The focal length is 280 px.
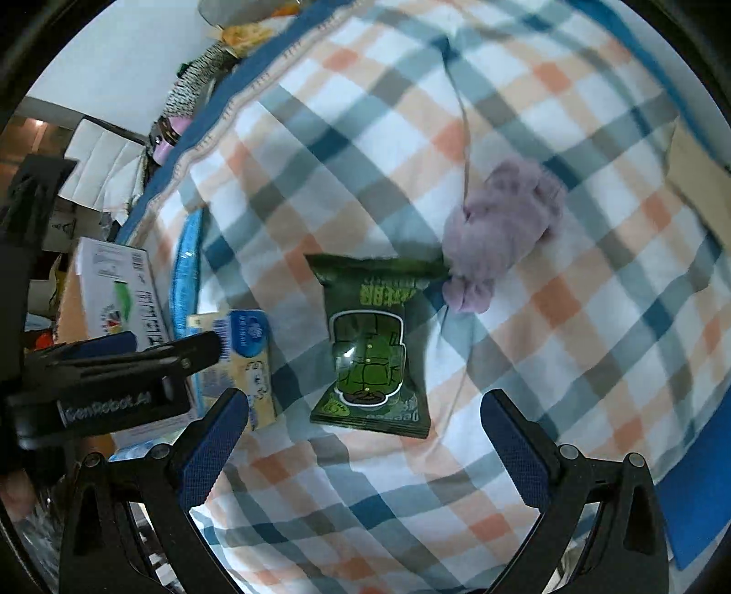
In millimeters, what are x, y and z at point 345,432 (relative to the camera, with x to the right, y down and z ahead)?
(-13, 91, 196)

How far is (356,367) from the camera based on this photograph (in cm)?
16.6

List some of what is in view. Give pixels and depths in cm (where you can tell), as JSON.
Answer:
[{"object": "green snack bag", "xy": [372, 347]}, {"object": "purple plush toy", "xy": [502, 228], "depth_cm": 13.8}]

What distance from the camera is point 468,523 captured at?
0.554 ft

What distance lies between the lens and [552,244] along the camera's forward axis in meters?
0.159

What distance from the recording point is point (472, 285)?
16.3 centimetres

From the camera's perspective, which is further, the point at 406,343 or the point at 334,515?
the point at 334,515

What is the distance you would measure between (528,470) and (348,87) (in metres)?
0.278

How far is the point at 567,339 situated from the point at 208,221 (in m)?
0.327

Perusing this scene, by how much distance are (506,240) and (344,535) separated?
0.271m

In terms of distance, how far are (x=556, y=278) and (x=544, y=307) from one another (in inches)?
0.87

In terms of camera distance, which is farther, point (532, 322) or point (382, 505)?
point (382, 505)

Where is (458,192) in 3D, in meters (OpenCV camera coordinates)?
(0.064, -0.080, 0.171)

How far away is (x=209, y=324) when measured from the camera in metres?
0.183

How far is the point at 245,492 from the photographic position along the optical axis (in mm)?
228

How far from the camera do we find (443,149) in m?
0.171

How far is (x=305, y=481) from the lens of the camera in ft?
0.681
